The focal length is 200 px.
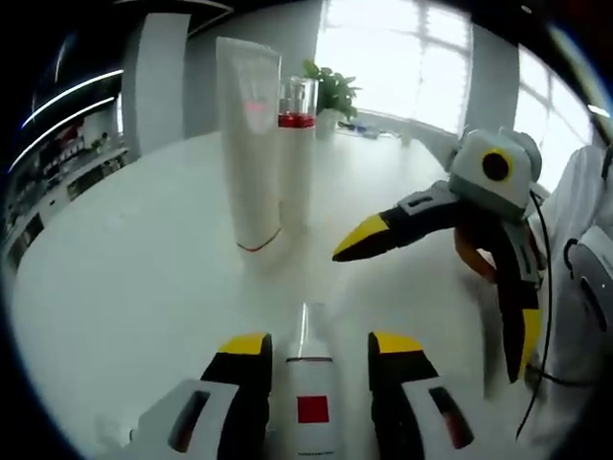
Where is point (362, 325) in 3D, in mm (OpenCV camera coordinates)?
(33, 60, 134)

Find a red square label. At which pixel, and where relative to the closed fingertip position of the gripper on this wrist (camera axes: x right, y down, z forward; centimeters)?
(307, 402), offset (-0.2, 3.4, -4.3)

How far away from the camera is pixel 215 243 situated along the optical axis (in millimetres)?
192

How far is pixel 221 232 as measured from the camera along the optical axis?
207 mm

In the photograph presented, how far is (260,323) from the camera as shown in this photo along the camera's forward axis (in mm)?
130

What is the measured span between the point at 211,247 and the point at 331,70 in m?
0.986

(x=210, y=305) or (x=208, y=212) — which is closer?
(x=210, y=305)

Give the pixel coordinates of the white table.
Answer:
(115, 278)

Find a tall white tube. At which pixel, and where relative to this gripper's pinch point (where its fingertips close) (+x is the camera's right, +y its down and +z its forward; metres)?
[248,144], offset (-0.040, -0.112, -0.012)

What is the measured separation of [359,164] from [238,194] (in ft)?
1.315

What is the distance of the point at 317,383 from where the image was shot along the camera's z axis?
3.91 inches

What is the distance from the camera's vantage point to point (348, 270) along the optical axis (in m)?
0.177

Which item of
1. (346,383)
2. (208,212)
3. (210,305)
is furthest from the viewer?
(208,212)

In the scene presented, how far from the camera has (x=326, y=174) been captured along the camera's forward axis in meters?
0.373

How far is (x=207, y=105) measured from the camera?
2213 mm

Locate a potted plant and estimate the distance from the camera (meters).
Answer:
[330,88], 0.686 meters

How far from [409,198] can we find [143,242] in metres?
0.292

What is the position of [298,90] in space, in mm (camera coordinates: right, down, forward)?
(-15, -131, 140)

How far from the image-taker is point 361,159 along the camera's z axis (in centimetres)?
50.8

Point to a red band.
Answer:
[296,121]

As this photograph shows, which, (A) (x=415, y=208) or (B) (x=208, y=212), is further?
(B) (x=208, y=212)

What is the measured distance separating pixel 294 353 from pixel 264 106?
16.0cm
